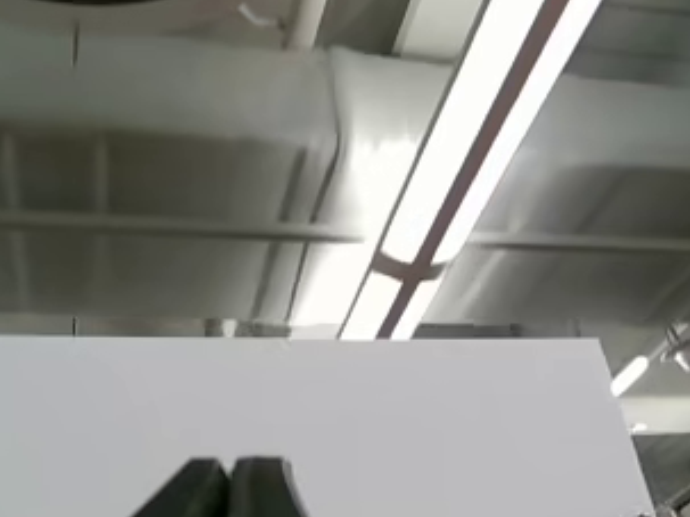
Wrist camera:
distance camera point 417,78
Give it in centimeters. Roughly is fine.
238 centimeters
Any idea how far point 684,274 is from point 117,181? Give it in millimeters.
1725 millimeters
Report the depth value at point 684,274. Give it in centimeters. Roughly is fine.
274 centimeters
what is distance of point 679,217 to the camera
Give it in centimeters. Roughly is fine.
255 centimeters
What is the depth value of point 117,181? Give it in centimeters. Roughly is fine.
223 centimeters
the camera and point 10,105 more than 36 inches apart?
yes
